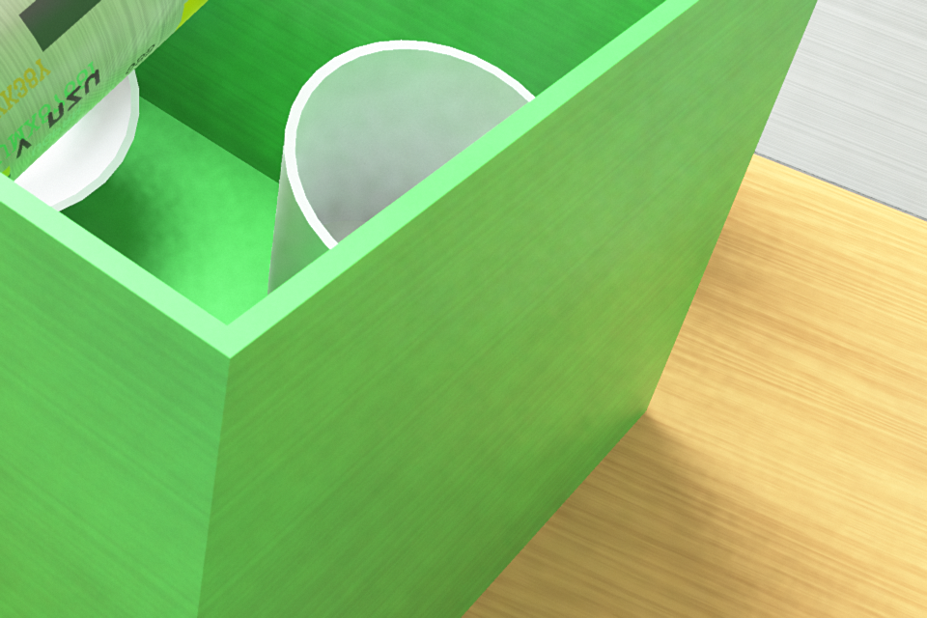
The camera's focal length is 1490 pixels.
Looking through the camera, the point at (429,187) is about 263 mm away.
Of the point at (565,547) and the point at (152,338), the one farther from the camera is the point at (565,547).
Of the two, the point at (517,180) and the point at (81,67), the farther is the point at (81,67).
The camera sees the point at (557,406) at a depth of 423 mm.
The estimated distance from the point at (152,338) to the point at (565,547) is 283 mm.
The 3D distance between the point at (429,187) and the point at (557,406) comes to 171 mm.
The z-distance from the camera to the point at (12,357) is 262 mm.
